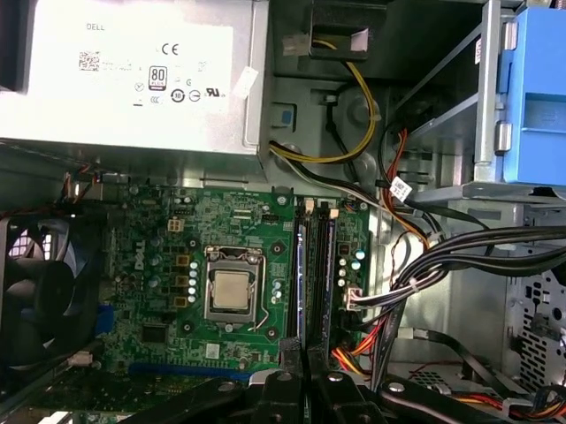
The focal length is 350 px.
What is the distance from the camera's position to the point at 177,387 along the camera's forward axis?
0.28 meters

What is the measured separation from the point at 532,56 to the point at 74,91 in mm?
217

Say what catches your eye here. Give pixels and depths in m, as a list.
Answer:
- silver power supply [133, 71]: 0.170 m
- processor socket [235, 291]: 0.305 m

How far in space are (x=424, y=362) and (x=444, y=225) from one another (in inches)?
5.17

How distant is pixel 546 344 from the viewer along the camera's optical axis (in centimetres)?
28.9

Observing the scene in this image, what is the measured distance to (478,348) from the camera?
32.8 centimetres

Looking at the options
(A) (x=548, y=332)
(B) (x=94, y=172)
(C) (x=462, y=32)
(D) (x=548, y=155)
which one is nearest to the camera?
(D) (x=548, y=155)

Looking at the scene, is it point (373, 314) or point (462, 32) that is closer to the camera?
point (462, 32)

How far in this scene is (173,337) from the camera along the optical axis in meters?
0.31

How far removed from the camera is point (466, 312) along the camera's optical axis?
32.9cm

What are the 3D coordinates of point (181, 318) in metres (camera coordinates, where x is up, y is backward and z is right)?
(-0.091, -0.310, -0.088)

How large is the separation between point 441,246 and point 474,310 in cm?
12.5

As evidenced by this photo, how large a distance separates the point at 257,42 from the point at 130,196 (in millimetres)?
198

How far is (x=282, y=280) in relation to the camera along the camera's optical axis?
0.31 meters

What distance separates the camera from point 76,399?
249 millimetres

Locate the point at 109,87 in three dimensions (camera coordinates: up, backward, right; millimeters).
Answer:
(63, -170, -84)

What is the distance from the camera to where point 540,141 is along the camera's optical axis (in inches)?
6.20

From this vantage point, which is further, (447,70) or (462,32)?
(447,70)
